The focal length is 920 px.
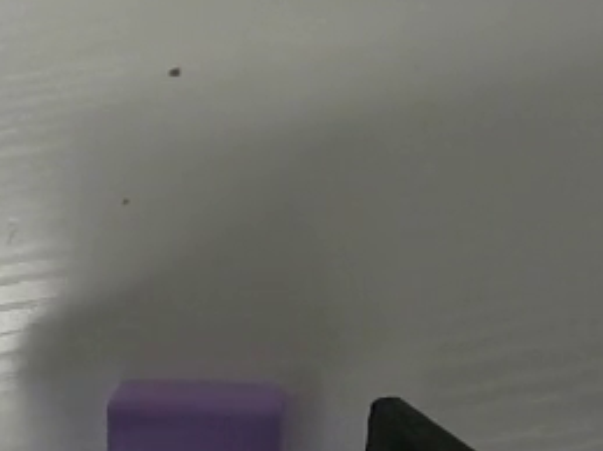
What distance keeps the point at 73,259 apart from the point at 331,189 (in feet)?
0.16

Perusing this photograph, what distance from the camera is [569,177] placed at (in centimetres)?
16.5

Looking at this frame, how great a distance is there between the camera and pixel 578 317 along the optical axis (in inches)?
6.56

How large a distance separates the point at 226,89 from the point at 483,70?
0.04 metres

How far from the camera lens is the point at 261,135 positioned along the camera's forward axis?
0.533ft

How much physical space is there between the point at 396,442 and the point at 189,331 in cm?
5.4

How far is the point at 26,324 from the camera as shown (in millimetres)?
164

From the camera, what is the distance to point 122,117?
161 mm

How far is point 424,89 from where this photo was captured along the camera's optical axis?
163 mm

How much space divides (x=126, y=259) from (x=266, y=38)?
4.6 cm

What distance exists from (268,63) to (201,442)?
0.07 metres

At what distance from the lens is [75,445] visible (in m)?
0.17

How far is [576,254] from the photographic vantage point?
16.6 cm

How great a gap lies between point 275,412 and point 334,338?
0.80 inches

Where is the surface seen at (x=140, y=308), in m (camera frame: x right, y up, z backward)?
(-0.029, -0.015, -0.164)

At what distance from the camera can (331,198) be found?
0.16m

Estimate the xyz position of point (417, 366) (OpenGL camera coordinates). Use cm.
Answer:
(2.1, -2.5, -16.6)

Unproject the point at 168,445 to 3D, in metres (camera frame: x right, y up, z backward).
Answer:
(-0.022, -0.037, -0.150)
